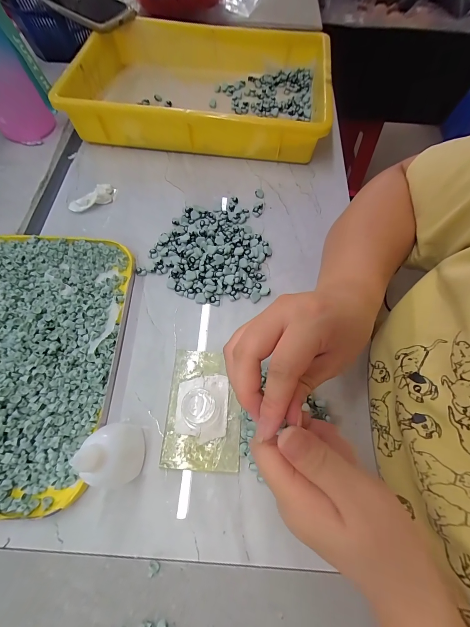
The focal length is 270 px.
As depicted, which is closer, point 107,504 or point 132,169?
point 107,504

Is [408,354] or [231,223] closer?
[408,354]

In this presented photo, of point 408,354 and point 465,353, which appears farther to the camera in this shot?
point 408,354

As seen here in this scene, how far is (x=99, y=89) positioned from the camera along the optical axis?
17.53 inches

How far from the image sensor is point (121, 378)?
0.270 meters

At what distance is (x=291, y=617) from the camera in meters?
0.199

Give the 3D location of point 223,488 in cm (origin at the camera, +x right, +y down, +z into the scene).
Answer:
(-1.0, 15.1, 23.3)

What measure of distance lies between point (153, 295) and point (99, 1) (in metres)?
0.521

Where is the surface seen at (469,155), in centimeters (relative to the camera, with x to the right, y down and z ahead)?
(19.1, -12.8, 21.9)

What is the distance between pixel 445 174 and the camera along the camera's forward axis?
237mm

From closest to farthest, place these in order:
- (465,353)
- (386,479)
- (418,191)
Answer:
(465,353) → (386,479) → (418,191)

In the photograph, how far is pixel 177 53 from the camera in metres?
0.451

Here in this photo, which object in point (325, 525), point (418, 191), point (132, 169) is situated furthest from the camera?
point (132, 169)

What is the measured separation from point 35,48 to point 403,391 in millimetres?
807

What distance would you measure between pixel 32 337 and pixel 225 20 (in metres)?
0.736

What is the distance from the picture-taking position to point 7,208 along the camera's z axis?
36.7cm

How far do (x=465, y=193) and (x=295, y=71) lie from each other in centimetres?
41.1

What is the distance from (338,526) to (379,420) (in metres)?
0.127

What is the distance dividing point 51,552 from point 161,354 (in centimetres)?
17.5

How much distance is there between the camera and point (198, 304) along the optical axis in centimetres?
30.2

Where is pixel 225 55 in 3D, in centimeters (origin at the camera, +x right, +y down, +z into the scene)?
(-1.6, -43.4, 45.4)

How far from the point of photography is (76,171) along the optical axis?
38.7cm

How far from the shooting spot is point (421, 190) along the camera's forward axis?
259mm
